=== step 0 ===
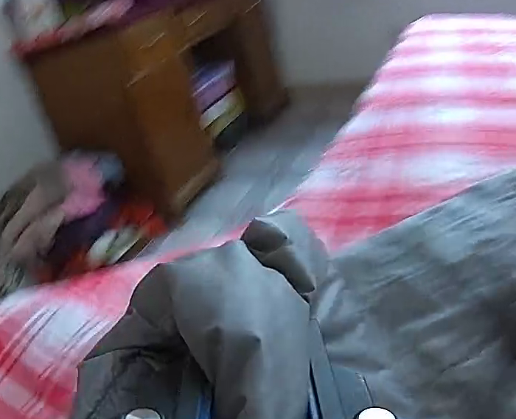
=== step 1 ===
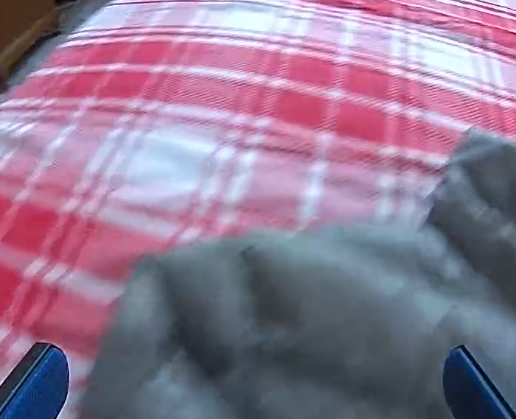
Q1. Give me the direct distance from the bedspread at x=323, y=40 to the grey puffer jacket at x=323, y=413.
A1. about 27 centimeters

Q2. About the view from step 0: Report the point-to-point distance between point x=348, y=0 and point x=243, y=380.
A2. about 226 centimeters

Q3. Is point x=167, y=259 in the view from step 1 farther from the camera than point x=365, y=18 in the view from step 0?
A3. no

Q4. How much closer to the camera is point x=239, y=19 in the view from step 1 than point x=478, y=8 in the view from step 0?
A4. 142 centimeters

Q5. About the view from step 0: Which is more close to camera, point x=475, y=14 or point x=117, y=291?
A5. point x=117, y=291

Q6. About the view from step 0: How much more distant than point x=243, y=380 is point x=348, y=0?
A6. about 194 centimeters

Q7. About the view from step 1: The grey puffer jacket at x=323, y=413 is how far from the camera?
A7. about 14 centimeters

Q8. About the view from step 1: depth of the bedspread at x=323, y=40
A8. about 32 centimeters

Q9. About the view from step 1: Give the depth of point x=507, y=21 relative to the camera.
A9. about 36 centimeters

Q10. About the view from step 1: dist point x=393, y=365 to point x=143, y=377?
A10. about 9 centimeters

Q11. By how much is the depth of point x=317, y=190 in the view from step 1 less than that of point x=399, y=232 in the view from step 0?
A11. 13 centimeters

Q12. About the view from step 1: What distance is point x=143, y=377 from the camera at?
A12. about 14 centimeters

